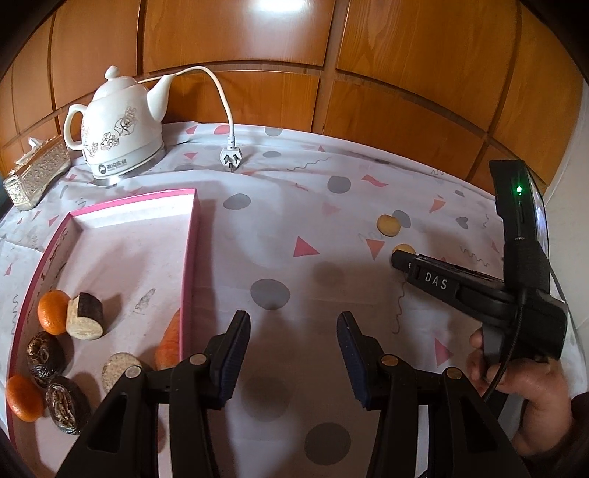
the point at <215, 155> vs the point at <179, 273> depth delta (inches) = 6.2
the point at <434, 277> range from camera (inches) = 4.8
measured distance the point at <461, 301> to the point at <268, 79> (inches) = 16.8
the point at <388, 281> or the point at <308, 164> in front = point at <388, 281>
the point at <434, 277> to the point at <308, 164> straight line (inches) = 10.9
range to the point at <461, 301> (inches) = 3.9
